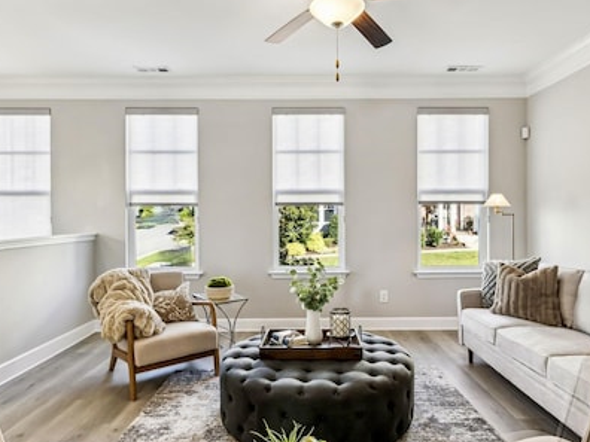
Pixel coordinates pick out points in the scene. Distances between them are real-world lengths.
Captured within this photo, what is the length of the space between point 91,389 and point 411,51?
13.1 ft

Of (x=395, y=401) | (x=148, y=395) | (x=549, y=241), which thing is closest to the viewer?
(x=395, y=401)

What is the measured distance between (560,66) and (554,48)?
313mm

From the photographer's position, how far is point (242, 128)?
4762 mm

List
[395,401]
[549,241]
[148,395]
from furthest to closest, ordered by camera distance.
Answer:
[549,241]
[148,395]
[395,401]

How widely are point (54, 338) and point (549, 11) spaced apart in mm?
5158

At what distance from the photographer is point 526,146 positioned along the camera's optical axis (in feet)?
15.4

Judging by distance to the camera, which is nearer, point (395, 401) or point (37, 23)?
point (395, 401)

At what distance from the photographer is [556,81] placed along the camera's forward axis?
415 centimetres

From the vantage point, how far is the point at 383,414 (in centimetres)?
227

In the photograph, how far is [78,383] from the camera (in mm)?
3440

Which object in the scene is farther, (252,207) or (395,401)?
(252,207)

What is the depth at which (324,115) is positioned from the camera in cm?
474

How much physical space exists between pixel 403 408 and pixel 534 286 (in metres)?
1.73

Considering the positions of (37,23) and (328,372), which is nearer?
(328,372)

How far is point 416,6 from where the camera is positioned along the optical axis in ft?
9.90

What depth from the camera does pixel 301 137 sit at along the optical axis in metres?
4.77

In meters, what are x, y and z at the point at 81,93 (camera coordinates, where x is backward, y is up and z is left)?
(-4.79, 1.43, 2.38)

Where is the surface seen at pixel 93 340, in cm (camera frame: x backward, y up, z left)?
(-455, -127, 215)

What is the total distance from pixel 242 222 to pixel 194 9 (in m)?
2.28

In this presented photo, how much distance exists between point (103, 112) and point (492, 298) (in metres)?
4.52

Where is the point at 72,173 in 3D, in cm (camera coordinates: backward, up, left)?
(-483, 54, 251)

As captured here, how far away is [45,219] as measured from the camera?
16.0ft
